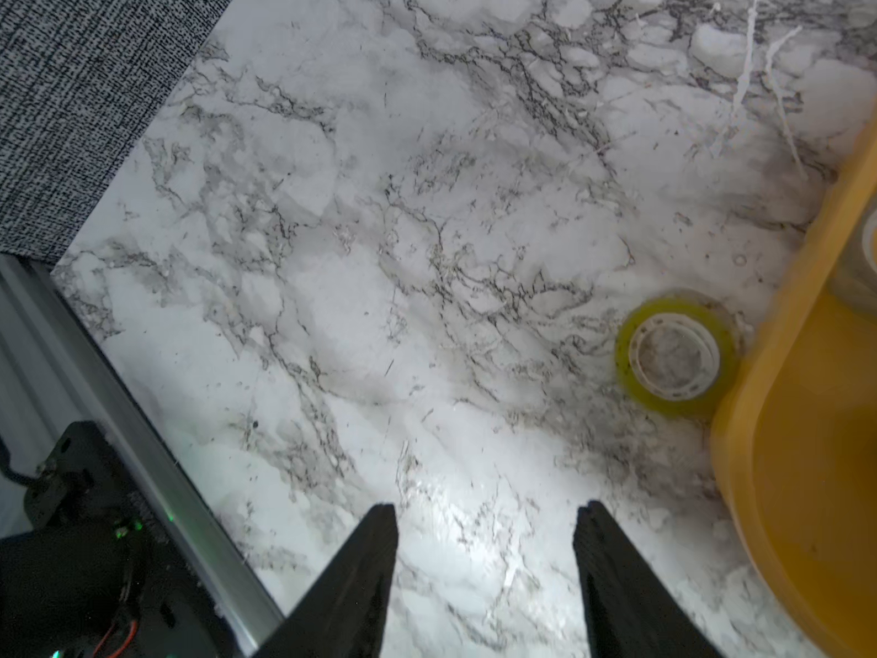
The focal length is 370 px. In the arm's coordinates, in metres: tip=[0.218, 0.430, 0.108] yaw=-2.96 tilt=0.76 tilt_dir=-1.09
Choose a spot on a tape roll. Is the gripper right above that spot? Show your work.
Tape roll: at (678, 341)
Where the gripper would land: (541, 479)
Offset right in the picture: about 0.067 m
Offset up in the picture: about 0.061 m
Picture right, in the arm's axes = (cos(yaw), sin(yaw)) = (cos(-2.96), sin(-2.96)) = (-0.984, -0.181)
Picture up, in the arm's axes = (-sin(yaw), cos(yaw)) = (0.181, -0.984)
Move = offset right * picture right + offset up * picture up = 0.067 * (-0.984, -0.181) + 0.061 * (0.181, -0.984) = (-0.055, -0.072) m
Target = tip + move = (0.218, 0.430) + (-0.055, -0.072) = (0.163, 0.358) m
Length of the move = sqrt((-0.055)^2 + (-0.072)^2) = 0.091 m
Lined up (within 0.02 m)? 0.091 >= 0.02, so no
